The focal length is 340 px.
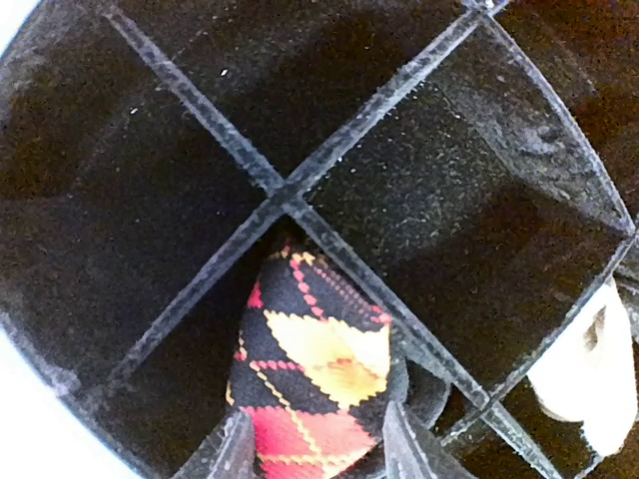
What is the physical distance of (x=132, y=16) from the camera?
0.085 meters

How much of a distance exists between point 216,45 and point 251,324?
11.0cm

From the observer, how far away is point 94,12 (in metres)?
0.071

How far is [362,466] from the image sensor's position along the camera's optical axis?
0.297 feet

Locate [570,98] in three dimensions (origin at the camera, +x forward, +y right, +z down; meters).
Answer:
(0.121, 0.124, -0.068)

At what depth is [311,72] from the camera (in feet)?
0.401

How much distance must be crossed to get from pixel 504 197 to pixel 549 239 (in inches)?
1.03

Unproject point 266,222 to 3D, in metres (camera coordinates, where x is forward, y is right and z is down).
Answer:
(0.082, -0.011, -0.004)

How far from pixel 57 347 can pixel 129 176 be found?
8.2 cm

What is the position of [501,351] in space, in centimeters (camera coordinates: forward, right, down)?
(9.7, 6.3, 3.6)

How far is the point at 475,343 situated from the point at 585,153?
75 millimetres

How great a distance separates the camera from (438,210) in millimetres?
131

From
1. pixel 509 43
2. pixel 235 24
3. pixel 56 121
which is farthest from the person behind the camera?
pixel 235 24

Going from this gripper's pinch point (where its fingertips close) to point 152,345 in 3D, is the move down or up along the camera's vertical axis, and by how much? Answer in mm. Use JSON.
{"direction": "up", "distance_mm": 24}

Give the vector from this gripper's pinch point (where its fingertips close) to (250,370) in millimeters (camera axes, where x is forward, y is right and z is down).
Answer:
(2, -20, -16)

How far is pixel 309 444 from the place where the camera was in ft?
0.289

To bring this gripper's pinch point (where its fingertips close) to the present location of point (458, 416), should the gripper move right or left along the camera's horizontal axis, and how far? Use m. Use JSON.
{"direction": "right", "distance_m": 0.043}

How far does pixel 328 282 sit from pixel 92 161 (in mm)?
124

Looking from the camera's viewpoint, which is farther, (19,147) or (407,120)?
(407,120)

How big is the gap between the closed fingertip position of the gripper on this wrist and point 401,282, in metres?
0.068

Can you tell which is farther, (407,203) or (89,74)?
(407,203)

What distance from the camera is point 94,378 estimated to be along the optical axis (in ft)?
0.268

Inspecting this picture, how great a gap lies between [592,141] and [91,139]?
23.0cm

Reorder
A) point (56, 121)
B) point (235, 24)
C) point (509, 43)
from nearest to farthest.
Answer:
point (509, 43)
point (56, 121)
point (235, 24)

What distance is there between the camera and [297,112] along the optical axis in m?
0.125

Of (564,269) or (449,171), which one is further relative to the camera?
(449,171)

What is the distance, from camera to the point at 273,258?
9.6 centimetres
